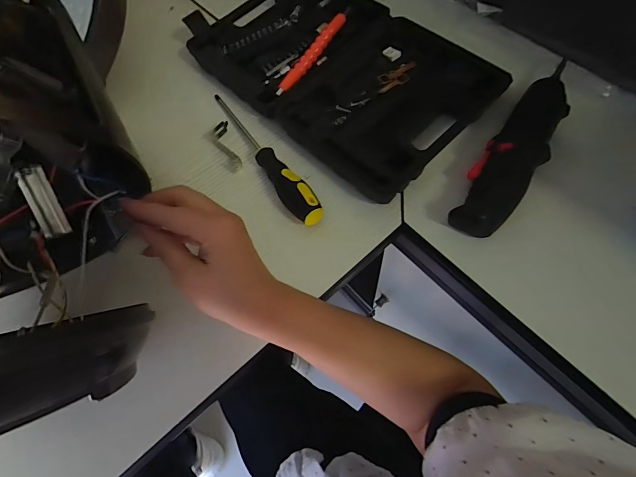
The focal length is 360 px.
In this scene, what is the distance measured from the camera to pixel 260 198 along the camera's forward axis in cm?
38.6

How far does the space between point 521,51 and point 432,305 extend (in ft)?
1.16

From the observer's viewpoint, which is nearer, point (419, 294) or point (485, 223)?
point (485, 223)

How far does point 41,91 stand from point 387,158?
276 millimetres

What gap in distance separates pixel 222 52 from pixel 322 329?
0.38 meters

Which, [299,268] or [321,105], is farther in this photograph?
[321,105]

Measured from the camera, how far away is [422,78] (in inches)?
16.69

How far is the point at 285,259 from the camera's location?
1.204 ft

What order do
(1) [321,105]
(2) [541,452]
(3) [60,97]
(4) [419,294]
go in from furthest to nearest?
(4) [419,294]
(1) [321,105]
(2) [541,452]
(3) [60,97]

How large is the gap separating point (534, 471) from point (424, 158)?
0.864 ft

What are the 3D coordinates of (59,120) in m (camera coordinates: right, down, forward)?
(-0.157, -0.071, 0.218)

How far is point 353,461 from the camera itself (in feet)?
1.42

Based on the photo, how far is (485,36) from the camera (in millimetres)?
475

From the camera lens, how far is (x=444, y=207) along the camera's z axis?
1.160 feet

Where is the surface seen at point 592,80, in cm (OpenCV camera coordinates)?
(32.4, -18.7, 42.4)

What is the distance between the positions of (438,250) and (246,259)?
0.19m

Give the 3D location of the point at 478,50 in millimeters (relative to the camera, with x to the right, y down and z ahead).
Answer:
(215, -252, 481)

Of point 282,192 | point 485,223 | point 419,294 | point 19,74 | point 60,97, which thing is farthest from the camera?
point 419,294

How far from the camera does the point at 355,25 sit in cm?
45.6

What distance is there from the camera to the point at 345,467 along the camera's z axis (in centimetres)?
42.4

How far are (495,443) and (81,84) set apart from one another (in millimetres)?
374

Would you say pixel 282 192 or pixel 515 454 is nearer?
pixel 515 454

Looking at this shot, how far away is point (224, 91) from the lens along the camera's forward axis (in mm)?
450
